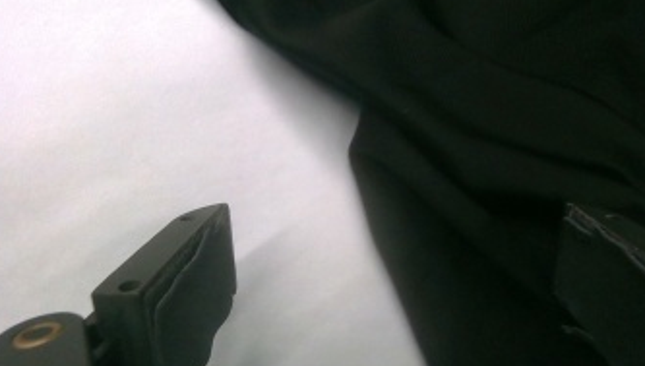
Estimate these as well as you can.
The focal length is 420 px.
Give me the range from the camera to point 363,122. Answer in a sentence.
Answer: In camera coordinates, point 363,122 has a depth of 12.6 centimetres.
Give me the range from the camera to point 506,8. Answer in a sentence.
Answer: In camera coordinates, point 506,8 has a depth of 15.2 centimetres.
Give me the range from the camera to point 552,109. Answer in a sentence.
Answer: In camera coordinates, point 552,109 has a depth of 13.1 centimetres.
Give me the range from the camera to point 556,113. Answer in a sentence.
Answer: In camera coordinates, point 556,113 has a depth of 13.0 centimetres.
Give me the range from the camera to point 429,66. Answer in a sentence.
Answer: In camera coordinates, point 429,66 has a depth of 13.1 centimetres.
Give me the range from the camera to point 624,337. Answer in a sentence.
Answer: In camera coordinates, point 624,337 has a depth of 6.8 centimetres.
